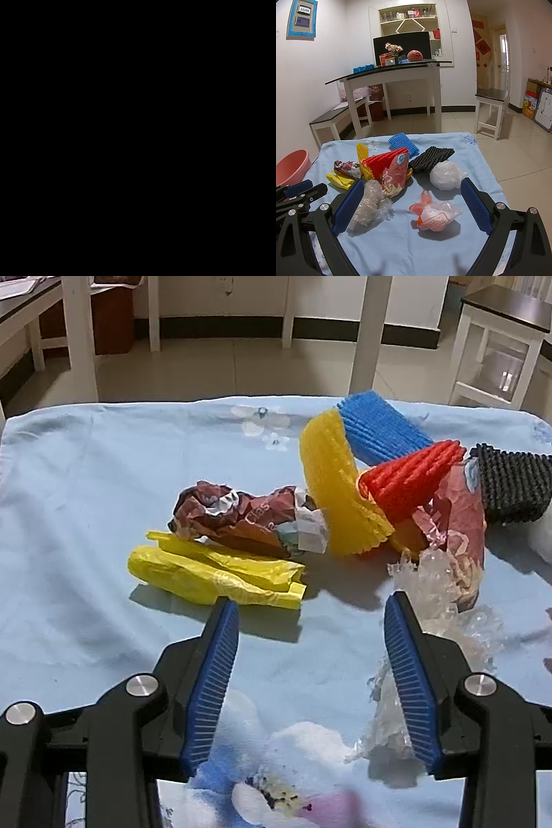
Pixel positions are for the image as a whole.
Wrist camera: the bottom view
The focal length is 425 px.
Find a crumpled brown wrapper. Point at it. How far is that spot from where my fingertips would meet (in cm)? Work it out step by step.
Where the fingertips would meet: at (310, 606), depth ≈ 13.1 cm
Crumpled brown wrapper: at (240, 514), depth ≈ 21.8 cm
Ahead = object depth − fingertip depth = 21.8 − 13.1 = 8.7 cm
Right of the fingertips ≈ -3.6 cm
Down from the fingertips ≈ -2.5 cm
Distance = √(ahead² + right² + down²) = √(8.7² + (-3.6)² + (-2.5)²) = 9.7 cm
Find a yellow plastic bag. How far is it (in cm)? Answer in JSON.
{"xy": [212, 573], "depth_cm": 21.2}
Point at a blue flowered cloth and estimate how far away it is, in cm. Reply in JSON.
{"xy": [68, 525], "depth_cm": 24.3}
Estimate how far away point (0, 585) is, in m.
0.20
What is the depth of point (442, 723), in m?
0.07
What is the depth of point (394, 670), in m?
0.10
